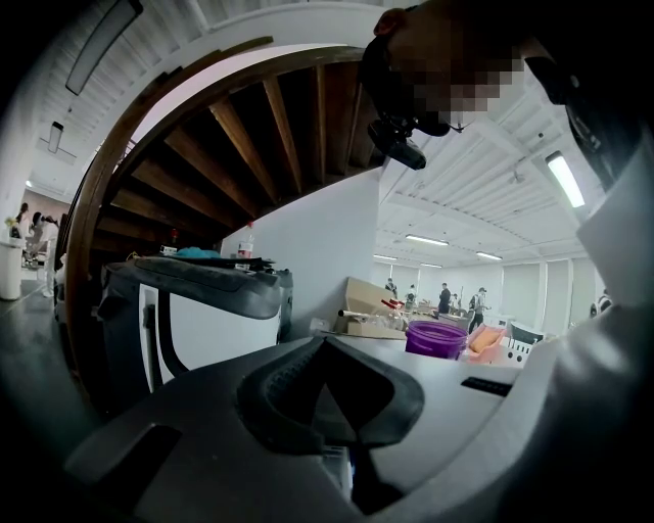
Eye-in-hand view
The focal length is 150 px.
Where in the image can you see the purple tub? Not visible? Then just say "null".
(436, 338)
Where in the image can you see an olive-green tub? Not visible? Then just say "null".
null
